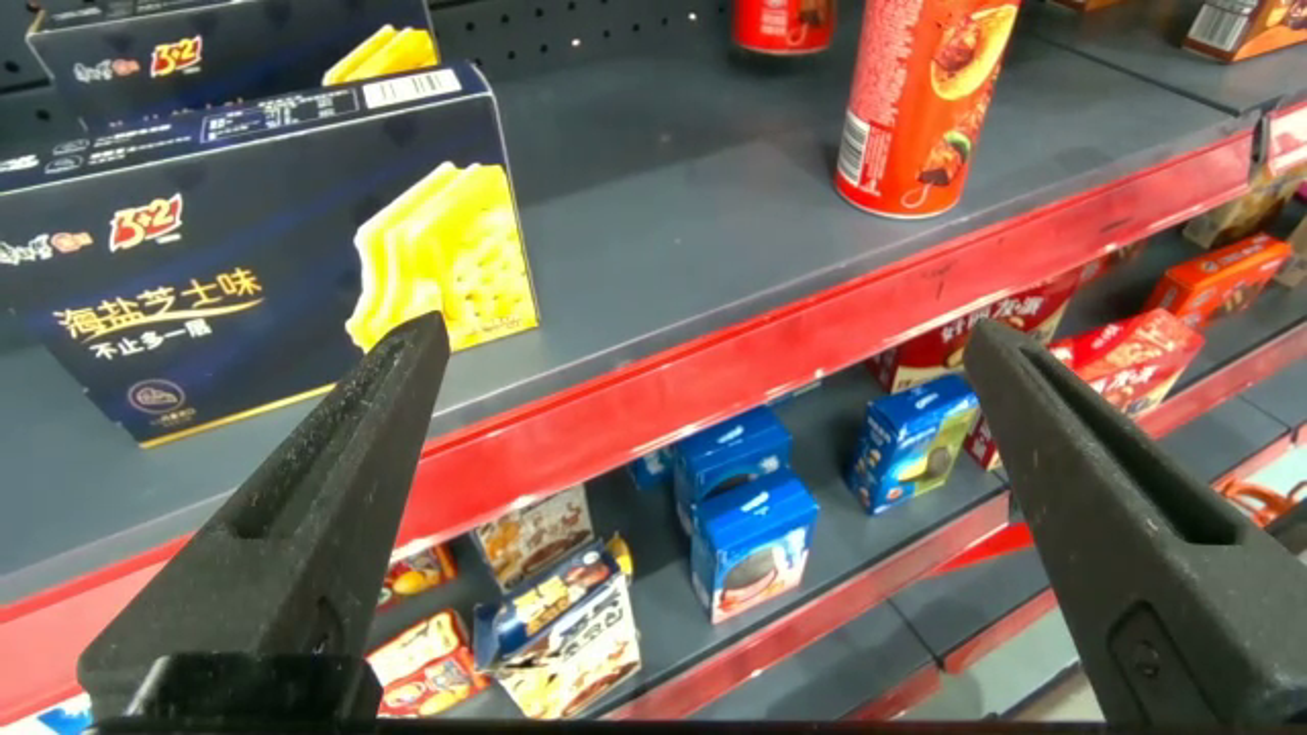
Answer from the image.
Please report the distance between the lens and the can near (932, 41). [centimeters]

28.3 centimeters.

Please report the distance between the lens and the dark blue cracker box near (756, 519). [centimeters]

52.3 centimeters.

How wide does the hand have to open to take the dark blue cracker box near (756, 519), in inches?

4.5 inches.

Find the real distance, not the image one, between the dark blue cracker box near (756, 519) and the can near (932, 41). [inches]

13.9 inches.

